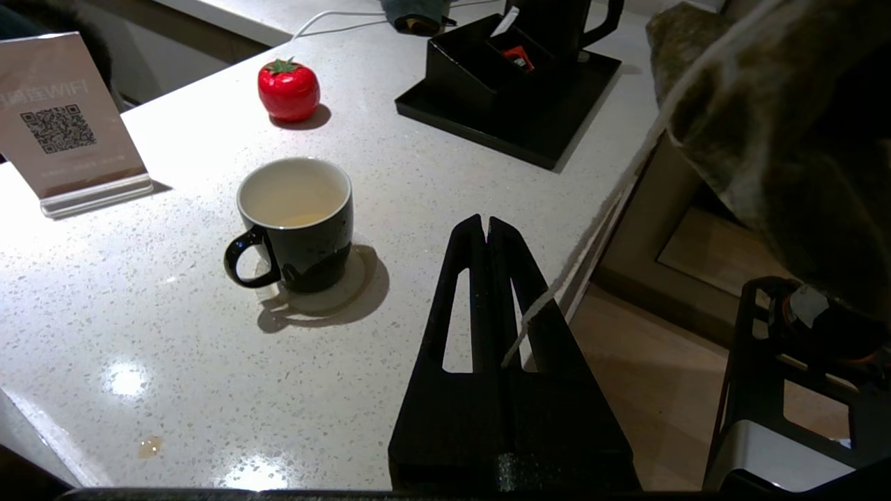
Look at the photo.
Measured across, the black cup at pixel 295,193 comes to 8.6 cm.
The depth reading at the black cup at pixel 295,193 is 39.6 cm.
